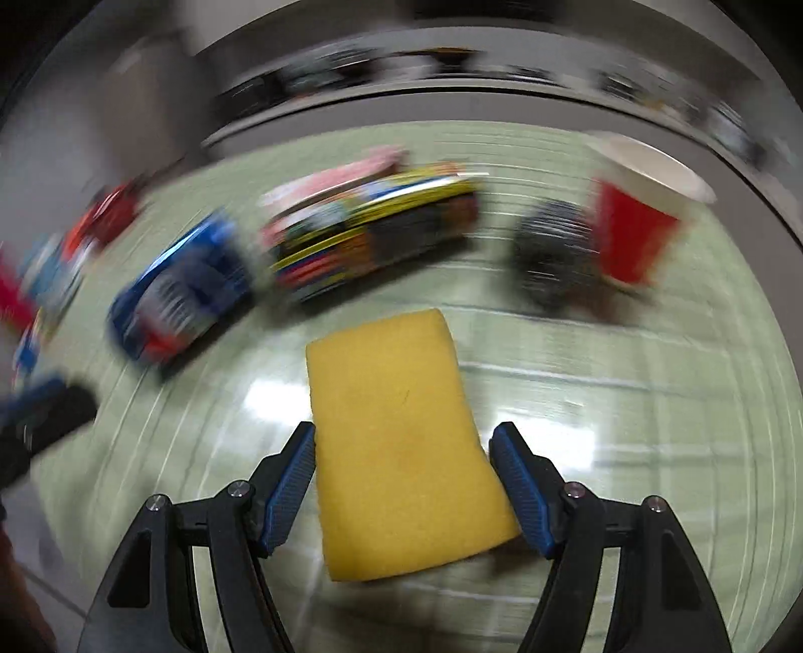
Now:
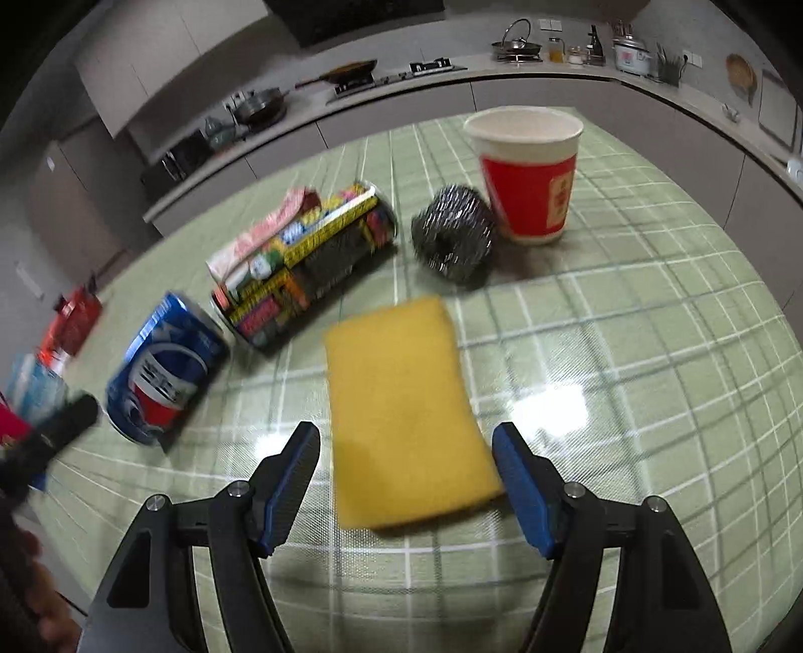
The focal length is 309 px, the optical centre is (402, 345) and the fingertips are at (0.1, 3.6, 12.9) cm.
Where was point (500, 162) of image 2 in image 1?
[620, 191]
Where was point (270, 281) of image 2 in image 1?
[328, 235]
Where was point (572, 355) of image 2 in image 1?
[628, 420]
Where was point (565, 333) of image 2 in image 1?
[627, 395]
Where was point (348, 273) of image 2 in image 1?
[421, 253]
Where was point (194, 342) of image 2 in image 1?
[225, 276]
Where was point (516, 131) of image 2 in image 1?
[645, 167]
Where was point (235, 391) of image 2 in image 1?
[256, 341]
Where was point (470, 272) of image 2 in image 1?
[552, 295]
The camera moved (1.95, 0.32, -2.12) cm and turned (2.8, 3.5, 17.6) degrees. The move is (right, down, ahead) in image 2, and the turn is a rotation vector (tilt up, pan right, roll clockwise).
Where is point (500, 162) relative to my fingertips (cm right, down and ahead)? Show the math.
Same point in image 1: (620, 191)
Lens distortion: too large to triangulate
Depth ≈ 13.5 cm
Right of the camera ≈ 5.1 cm
Down from the camera ≈ -9.5 cm
Offset = (right, down, depth) - fingertips = (5.1, -9.5, 13.5) - (0.1, 3.6, 12.9) = (5.0, -13.1, 0.6) cm
Is that point where the fingertips would close? no
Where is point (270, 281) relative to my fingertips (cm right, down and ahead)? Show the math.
Same point in image 1: (328, 235)
Lens distortion: too large to triangulate
Depth ≈ 16.8 cm
Right of the camera ≈ -7.9 cm
Down from the camera ≈ -3.8 cm
Offset = (right, down, depth) - fingertips = (-7.9, -3.8, 16.8) - (0.1, 3.6, 12.9) = (-8.0, -7.4, 3.9) cm
Is that point where the fingertips would close? no
